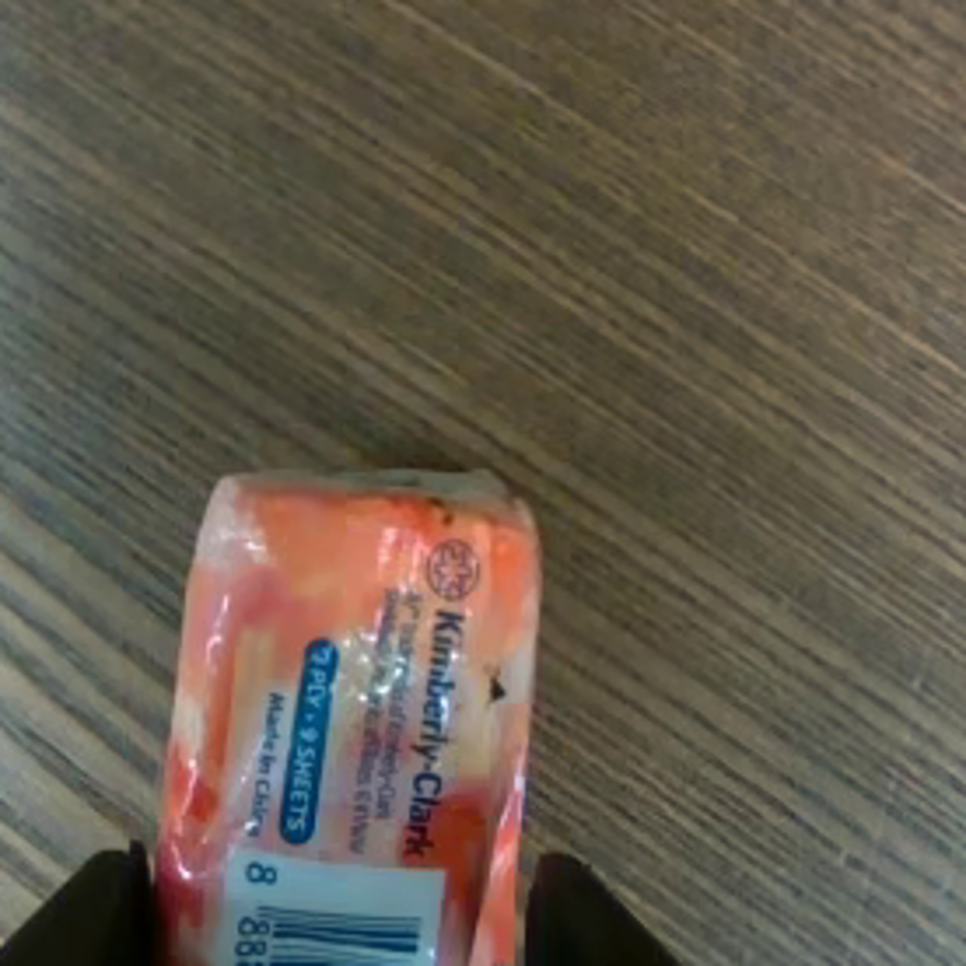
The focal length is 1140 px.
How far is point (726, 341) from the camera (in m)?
0.128
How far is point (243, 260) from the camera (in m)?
0.135
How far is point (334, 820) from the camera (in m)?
0.084
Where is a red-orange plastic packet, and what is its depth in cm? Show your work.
Location: (341, 796)
Edges: (165, 789), (518, 810)
Size in pixels = √((518 − 165)² + (810 − 789)²) = 354 px
Real size ≈ 2.7 cm
Depth = focal length × real size / size in pixels = 1140 × 2.7 / 354 = 8.7 cm
